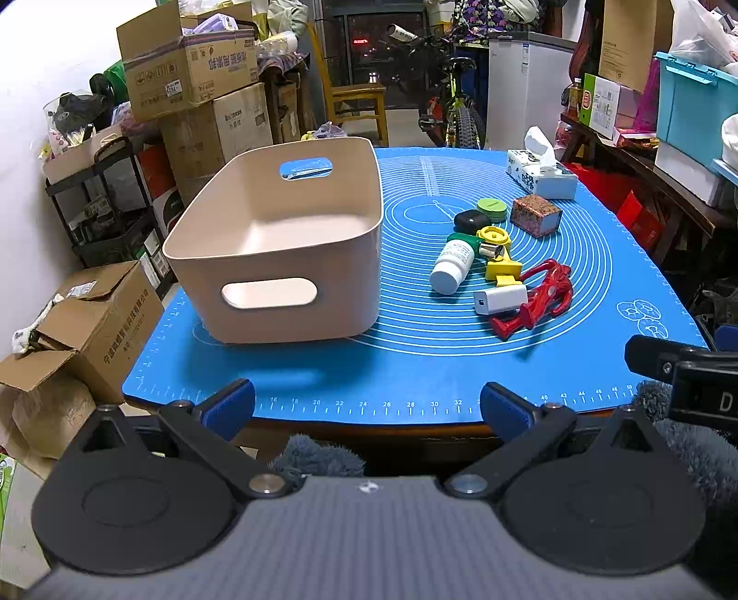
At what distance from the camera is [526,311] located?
1.028 feet

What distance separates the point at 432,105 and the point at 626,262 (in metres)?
1.760

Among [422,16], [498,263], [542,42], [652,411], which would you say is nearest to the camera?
[652,411]

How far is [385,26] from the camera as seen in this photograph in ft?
7.973

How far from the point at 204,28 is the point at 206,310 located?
3.743ft

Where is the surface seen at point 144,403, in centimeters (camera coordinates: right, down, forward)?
(-23.2, 10.5, 28.9)

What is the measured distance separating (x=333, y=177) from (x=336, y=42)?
2.861 m

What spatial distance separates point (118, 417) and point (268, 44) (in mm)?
1604

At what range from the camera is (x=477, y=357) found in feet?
1.005

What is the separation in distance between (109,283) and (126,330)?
0.158 meters

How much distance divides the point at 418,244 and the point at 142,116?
1.013 meters

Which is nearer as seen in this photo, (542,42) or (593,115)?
(593,115)

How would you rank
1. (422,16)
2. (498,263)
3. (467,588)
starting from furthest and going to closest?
(422,16)
(498,263)
(467,588)

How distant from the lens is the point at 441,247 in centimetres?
44.4

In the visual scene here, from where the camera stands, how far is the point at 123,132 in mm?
832

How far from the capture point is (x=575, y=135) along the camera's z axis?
1140 mm

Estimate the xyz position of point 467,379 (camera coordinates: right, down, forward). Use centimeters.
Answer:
(8.6, 6.8, 29.0)

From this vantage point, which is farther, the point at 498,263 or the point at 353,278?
the point at 498,263

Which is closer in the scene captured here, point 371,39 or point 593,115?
point 593,115

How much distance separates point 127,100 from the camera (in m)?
0.925

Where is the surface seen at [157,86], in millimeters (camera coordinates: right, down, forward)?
(-640, -648, 743)

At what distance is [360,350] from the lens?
12.78 inches

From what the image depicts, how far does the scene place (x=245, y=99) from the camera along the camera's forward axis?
103.9cm
